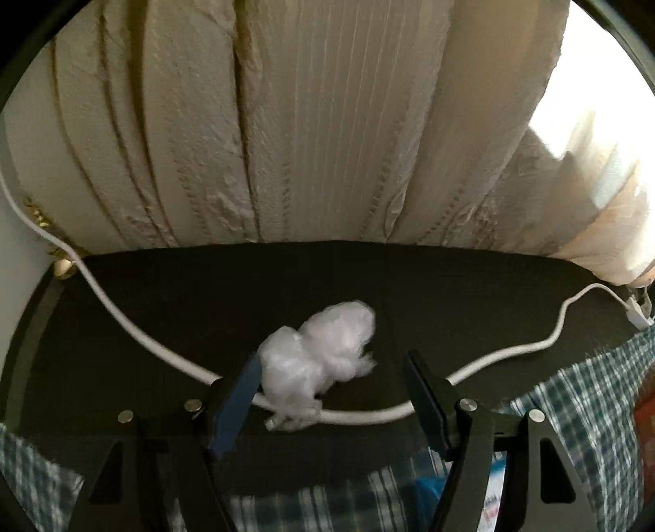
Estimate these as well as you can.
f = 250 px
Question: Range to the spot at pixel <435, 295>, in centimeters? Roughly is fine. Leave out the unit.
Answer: 20

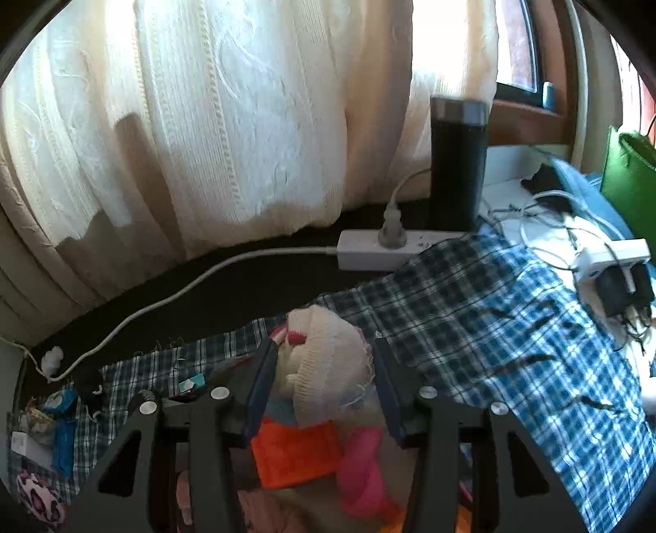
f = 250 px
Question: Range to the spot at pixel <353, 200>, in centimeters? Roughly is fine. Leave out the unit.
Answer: 33

